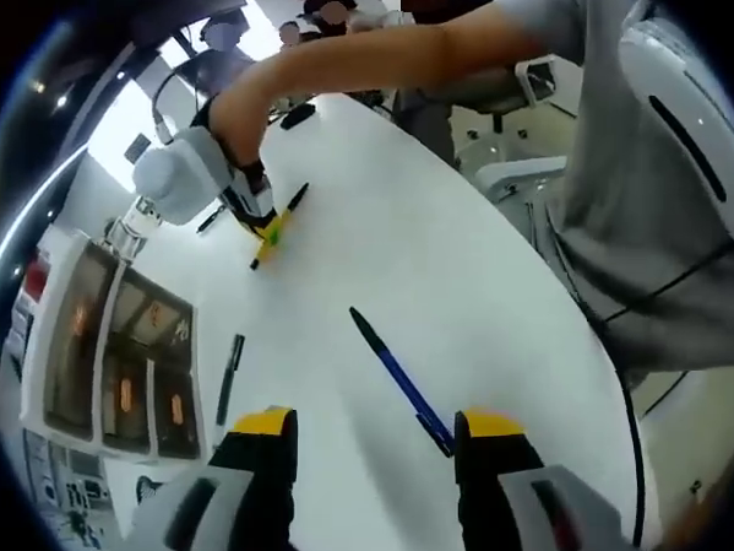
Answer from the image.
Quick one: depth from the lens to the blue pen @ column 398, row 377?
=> 17.7 cm
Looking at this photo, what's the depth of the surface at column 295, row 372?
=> 21.9 cm
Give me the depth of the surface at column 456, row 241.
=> 22.1 cm
